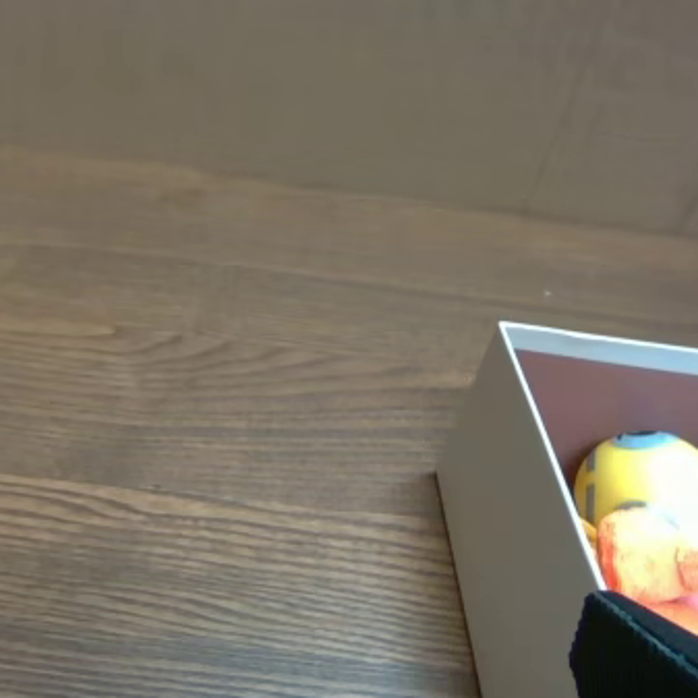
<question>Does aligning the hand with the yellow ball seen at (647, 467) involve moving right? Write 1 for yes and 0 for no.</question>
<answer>1</answer>
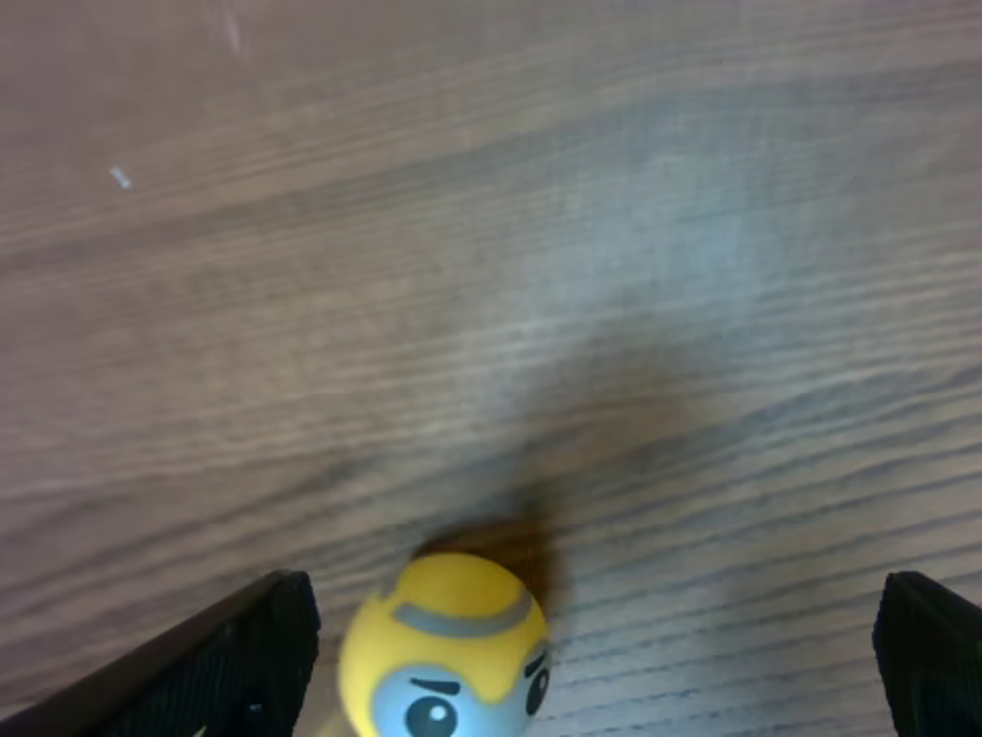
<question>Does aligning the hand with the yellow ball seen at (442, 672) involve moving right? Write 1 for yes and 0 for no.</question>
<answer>0</answer>
